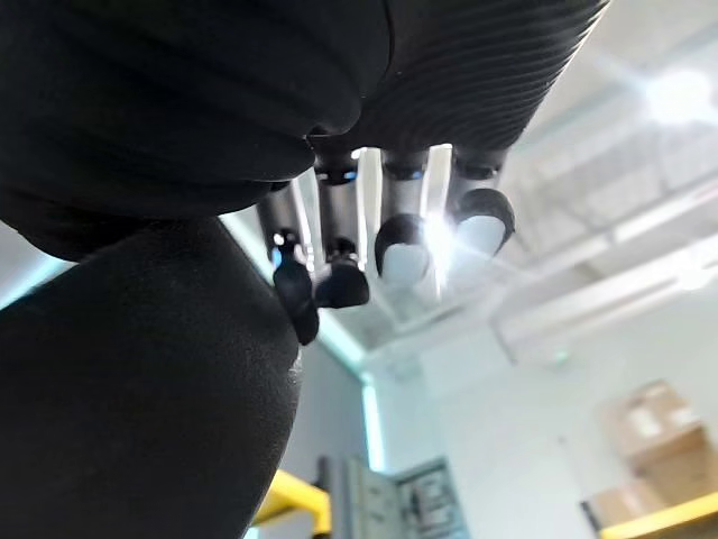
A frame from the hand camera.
the spot at pixel (389, 190) z-depth: 0.115 metres
measured distance the spot at pixel (358, 99) to the dark shell at (135, 382): 0.062 metres
farther object (the spot at pixel (270, 384) | the spot at pixel (426, 71)): the spot at pixel (270, 384)
Euclidean distance the spot at pixel (269, 300) to the spot at pixel (232, 472): 0.042 metres
the dark shell at (135, 382) depth value: 0.055 metres
